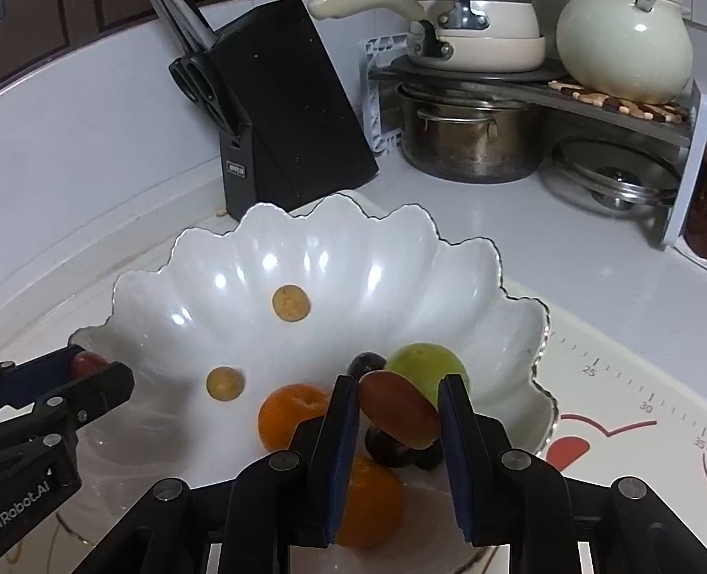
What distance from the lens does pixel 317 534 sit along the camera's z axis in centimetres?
6.4

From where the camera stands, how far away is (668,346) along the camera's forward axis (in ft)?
0.741

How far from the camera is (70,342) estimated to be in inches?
8.02

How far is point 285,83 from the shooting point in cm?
32.7

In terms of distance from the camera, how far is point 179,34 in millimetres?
283

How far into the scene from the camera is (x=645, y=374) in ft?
0.693

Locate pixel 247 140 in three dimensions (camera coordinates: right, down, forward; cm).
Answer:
(-10.2, -13.6, 34.2)

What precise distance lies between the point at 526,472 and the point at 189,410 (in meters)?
0.226

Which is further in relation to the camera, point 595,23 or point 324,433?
point 595,23

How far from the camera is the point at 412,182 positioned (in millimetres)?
461

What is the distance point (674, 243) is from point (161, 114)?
55.3 centimetres

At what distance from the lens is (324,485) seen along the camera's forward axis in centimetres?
7.3

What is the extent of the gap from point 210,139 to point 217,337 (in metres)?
0.265

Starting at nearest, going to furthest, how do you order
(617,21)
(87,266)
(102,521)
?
(102,521), (617,21), (87,266)

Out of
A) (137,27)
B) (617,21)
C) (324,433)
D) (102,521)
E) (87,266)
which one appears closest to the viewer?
(324,433)

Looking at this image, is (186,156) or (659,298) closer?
(659,298)

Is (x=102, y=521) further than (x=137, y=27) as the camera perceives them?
No

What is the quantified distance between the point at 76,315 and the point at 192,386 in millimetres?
214

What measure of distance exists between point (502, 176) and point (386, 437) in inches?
14.59

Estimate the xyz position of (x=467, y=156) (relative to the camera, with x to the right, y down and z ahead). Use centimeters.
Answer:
(12.8, -15.1, 41.9)

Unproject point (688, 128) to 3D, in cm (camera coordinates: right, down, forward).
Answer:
(30.6, -15.0, 24.1)

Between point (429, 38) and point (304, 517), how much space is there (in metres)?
0.447

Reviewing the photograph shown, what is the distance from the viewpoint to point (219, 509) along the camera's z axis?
6.9 cm
